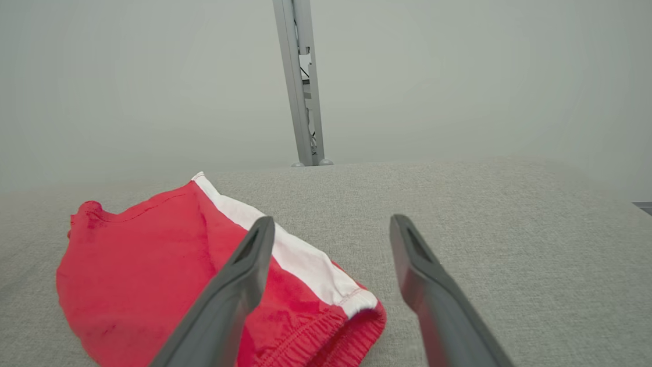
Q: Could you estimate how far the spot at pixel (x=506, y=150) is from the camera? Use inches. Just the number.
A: 27.9
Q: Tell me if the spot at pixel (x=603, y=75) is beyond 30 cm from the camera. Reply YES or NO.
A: YES.
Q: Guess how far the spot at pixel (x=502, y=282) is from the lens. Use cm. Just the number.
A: 21.6
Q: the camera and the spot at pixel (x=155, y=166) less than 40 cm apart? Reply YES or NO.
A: NO.
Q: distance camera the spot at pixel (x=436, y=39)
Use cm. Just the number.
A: 60.1
